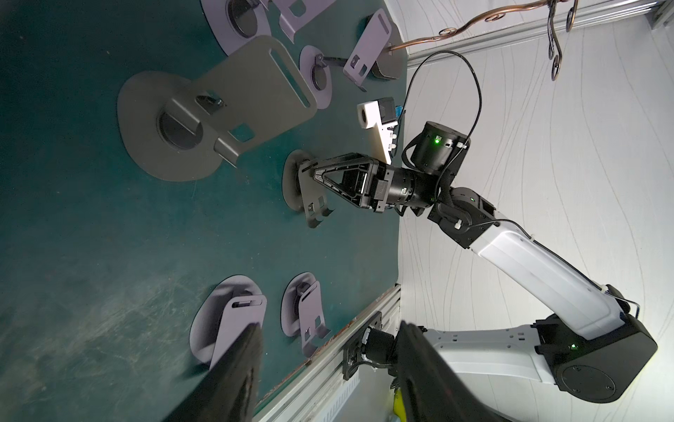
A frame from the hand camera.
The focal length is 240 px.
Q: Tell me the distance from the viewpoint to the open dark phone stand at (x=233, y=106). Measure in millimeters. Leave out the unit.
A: 158
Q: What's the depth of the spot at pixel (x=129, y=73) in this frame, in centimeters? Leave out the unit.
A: 17.2
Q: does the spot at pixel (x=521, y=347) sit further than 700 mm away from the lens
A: no
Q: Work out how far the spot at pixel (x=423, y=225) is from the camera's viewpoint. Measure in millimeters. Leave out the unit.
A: 783
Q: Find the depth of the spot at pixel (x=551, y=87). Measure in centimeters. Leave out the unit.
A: 62.8
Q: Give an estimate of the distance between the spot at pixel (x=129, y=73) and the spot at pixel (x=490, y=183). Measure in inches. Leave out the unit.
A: 31.4
